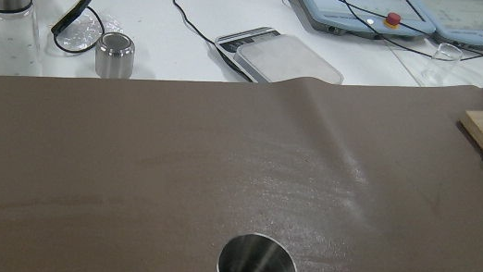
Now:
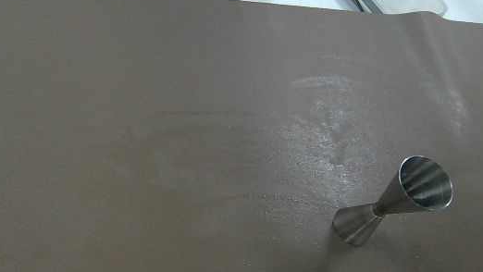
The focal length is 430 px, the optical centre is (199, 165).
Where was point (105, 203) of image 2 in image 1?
out of view
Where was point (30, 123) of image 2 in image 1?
out of view
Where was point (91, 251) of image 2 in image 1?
out of view
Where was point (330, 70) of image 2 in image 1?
[195, 144]
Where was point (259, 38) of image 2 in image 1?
[108, 115]
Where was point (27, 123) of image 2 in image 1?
out of view
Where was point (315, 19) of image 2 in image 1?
[179, 92]
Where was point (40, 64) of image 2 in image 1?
out of view
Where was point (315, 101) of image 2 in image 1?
[172, 180]
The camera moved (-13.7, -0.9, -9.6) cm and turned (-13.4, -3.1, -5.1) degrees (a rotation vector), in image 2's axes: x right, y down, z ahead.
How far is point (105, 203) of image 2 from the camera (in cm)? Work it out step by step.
Match in image 1: out of view, so can't triangulate
Depth ≈ 40.0 cm
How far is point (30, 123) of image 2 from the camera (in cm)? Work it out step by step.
Match in image 1: out of view, so can't triangulate
Depth ≈ 41.9 cm
